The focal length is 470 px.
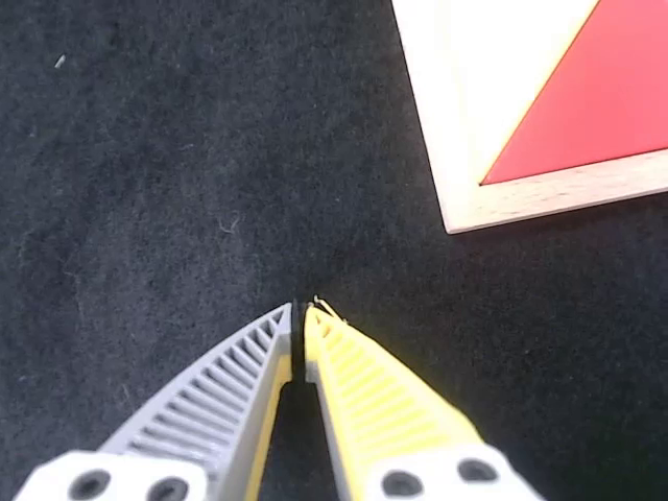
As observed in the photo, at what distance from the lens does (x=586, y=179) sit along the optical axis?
0.13 metres

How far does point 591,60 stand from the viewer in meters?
0.13

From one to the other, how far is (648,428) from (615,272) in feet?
0.14

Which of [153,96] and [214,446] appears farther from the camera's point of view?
[153,96]

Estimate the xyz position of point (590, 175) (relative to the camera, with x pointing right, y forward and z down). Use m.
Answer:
(0.072, 0.129, -0.019)

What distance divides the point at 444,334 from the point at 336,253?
0.04 metres

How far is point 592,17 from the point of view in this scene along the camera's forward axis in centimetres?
13.2

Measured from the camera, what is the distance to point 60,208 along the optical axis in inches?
5.59

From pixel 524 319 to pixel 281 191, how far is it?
0.08 meters

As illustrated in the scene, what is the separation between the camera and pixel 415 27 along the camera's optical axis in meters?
0.14

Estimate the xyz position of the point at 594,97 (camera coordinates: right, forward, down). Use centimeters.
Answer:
(7.4, 13.0, -4.0)

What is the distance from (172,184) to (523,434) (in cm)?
11.9

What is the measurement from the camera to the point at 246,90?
0.14 m

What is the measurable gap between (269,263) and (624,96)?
107 mm

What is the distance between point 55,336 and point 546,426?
0.14m

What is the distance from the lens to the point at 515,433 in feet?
0.41

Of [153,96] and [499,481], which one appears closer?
[499,481]

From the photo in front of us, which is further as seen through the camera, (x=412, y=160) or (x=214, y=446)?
(x=412, y=160)

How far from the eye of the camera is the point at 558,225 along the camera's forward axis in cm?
13.0

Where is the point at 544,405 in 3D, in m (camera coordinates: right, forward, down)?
(0.059, 0.126, 0.043)

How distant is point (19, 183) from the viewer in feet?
0.47
